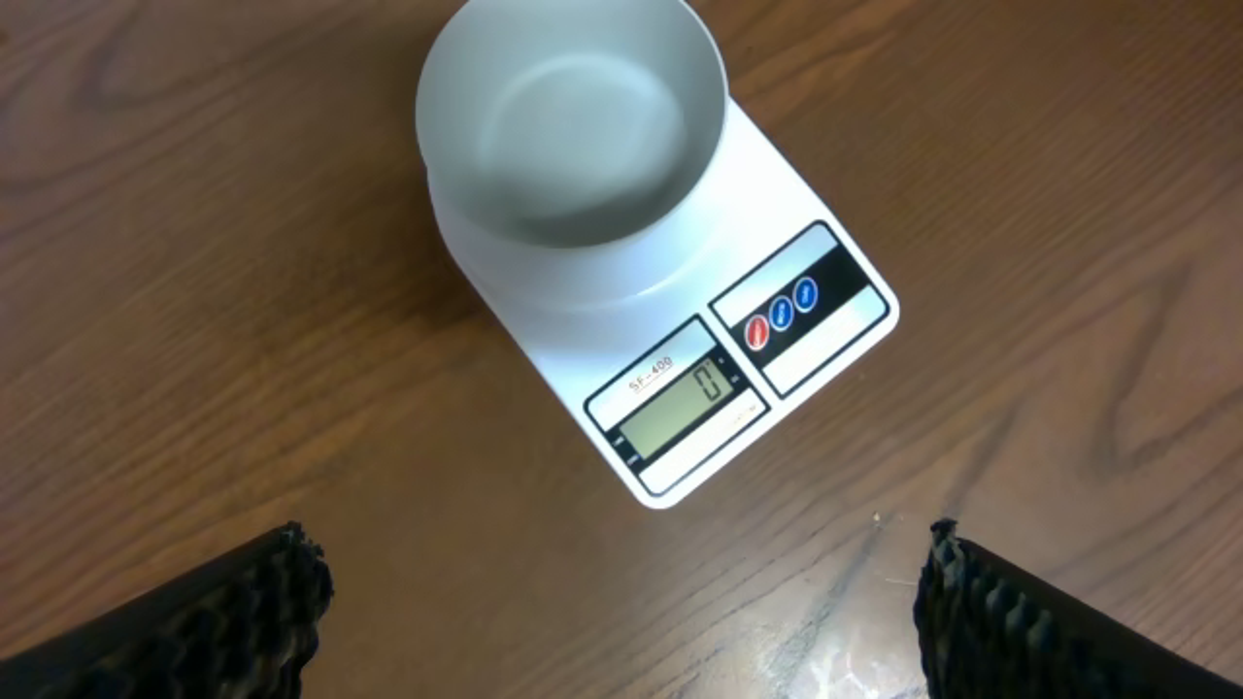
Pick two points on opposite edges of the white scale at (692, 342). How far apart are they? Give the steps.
Actual span ~ 15.1 cm
Opposite edges: (530, 360), (789, 165)
Span in the image = sqrt((789 - 530)**2 + (360 - 165)**2) = 324 px
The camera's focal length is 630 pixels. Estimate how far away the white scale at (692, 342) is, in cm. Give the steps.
Depth = focal length * actual span / span in the image = 630 * 15.1 / 324 = 29.4 cm
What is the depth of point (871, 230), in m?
0.311
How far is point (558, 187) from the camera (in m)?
0.279
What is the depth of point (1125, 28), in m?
0.322
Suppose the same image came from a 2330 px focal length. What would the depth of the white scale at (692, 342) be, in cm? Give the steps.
Depth = focal length * actual span / span in the image = 2330 * 15.1 / 324 = 108.6 cm
